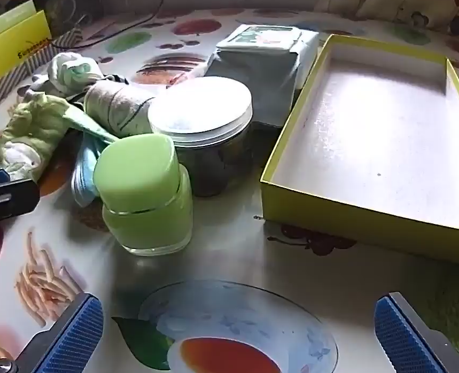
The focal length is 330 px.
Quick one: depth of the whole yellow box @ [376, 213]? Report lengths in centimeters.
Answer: 16.6 cm or so.
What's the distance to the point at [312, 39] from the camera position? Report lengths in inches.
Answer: It's 11.9 in away.
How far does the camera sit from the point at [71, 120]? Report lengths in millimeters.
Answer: Estimated at 261 mm.
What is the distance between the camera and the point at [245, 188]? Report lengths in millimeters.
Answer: The depth is 238 mm.
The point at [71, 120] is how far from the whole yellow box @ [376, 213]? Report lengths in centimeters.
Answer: Best guess: 24.9 cm.
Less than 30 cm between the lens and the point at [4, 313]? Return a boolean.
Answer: True
